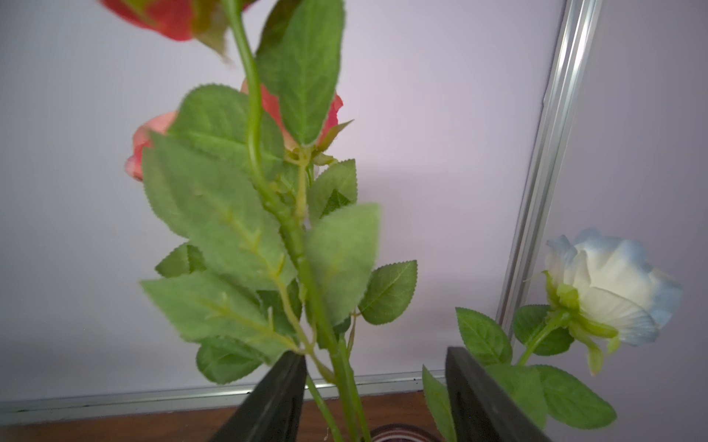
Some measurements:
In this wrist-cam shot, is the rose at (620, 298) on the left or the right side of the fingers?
right
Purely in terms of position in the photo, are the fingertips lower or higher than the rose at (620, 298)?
lower
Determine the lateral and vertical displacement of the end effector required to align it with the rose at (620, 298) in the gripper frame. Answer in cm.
16.5 right, 2.5 down
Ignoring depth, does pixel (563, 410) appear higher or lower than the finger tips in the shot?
lower
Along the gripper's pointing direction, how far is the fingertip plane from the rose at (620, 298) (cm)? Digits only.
6.0
